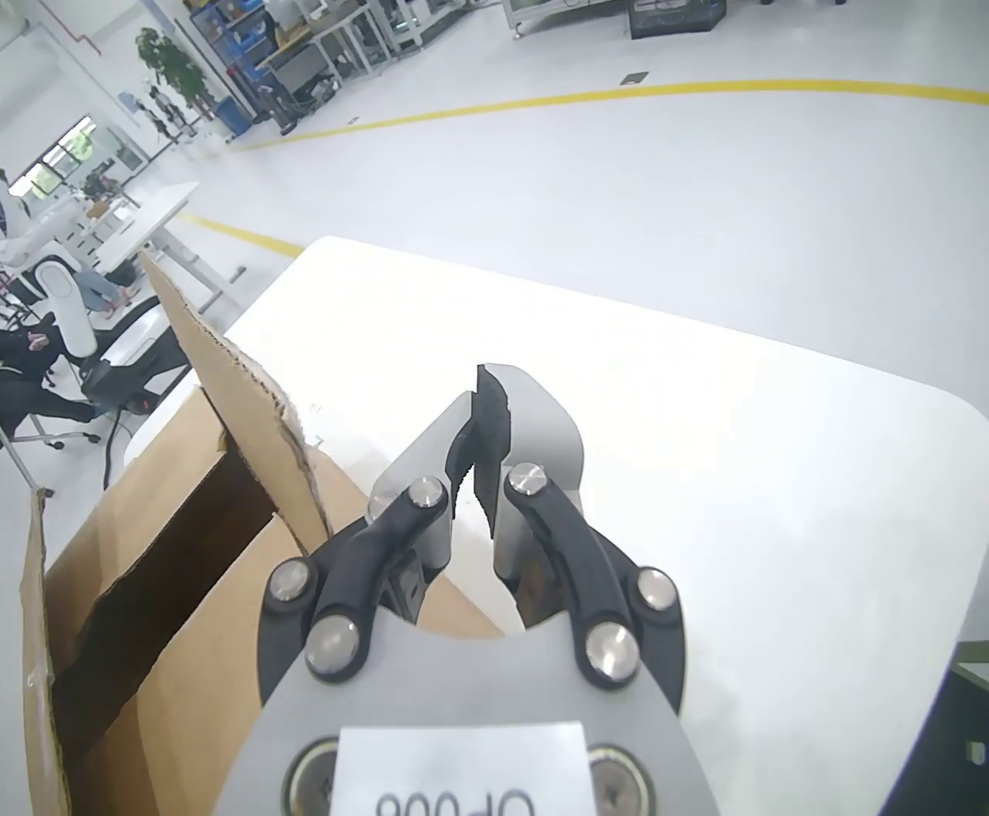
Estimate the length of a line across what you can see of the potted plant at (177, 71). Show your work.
Actual size ≈ 123.6 cm
Edges: (138, 36), (214, 105)
Apparent size = sqrt((214 - 138)^2 + (105 - 36)^2) = 103 px
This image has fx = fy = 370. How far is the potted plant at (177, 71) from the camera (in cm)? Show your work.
Depth = focal length * actual size / apparent size = 370 * 123.6 / 103 = 444.0 cm
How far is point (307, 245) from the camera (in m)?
2.354
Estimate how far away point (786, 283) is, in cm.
94.8
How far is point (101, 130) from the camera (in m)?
4.553
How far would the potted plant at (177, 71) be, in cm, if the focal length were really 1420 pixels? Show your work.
Depth = focal length * actual size / apparent size = 1420 * 123.6 / 103 = 1704.0 cm
